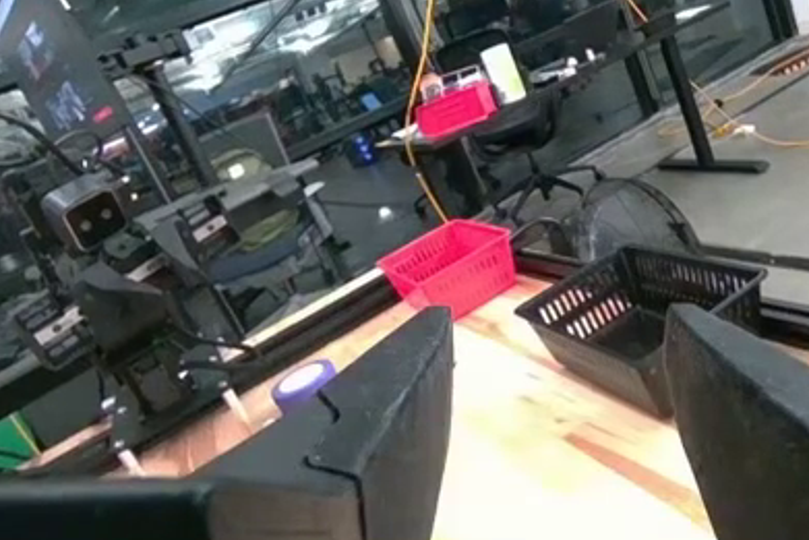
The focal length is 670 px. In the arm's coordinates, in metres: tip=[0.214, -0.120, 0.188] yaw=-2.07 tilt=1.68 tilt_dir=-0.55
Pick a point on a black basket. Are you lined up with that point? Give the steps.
Black basket: at (596, 315)
Spot straight below the gripper: below the image
Error right in the image ≈ -0.003 m
Error up in the image ≈ 0.395 m
Image right, in the arm's axes = (cos(yaw), sin(yaw)) = (cos(-2.07), sin(-2.07)) = (-0.479, -0.878)
Image up, in the arm's axes = (-sin(yaw), cos(yaw)) = (0.878, -0.479)
Move = error right × image right + error up × image up = -0.003 × (-0.479, -0.878) + 0.395 × (0.878, -0.479) = (0.348, -0.187) m
New position = tip + move = (0.214, -0.120) + (0.348, -0.187) = (0.562, -0.307) m
Length of the move = √(0.348² + (-0.187)²) = 0.395 m
Lined up (within 0.02 m)? 0.395 ≥ 0.02, so no
